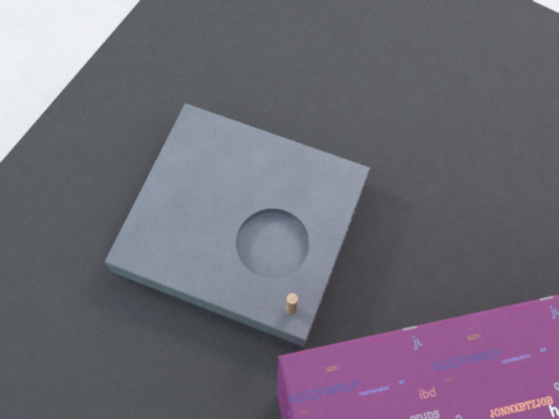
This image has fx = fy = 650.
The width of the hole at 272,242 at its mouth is 4.1 centimetres.
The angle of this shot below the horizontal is 69 deg.
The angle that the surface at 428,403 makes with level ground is 0 deg.
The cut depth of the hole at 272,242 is 0.6 centimetres.
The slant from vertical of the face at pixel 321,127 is 90 deg.
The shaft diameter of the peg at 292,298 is 0.5 centimetres.
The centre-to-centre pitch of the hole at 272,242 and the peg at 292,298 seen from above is 3.9 centimetres.
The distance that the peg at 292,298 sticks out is 2.5 centimetres.
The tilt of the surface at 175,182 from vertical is 90 deg.
